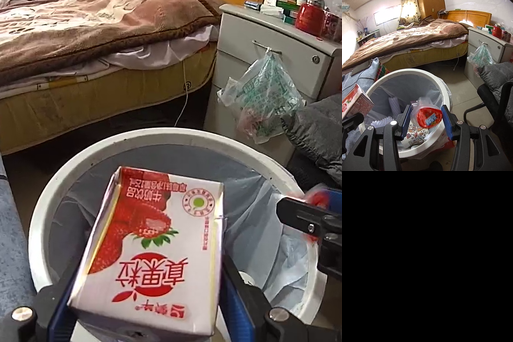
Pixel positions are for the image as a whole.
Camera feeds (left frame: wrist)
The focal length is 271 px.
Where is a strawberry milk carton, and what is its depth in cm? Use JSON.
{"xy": [153, 249], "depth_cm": 10.0}
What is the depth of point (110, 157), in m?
0.264
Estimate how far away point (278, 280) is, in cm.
22.6
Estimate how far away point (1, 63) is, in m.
0.564
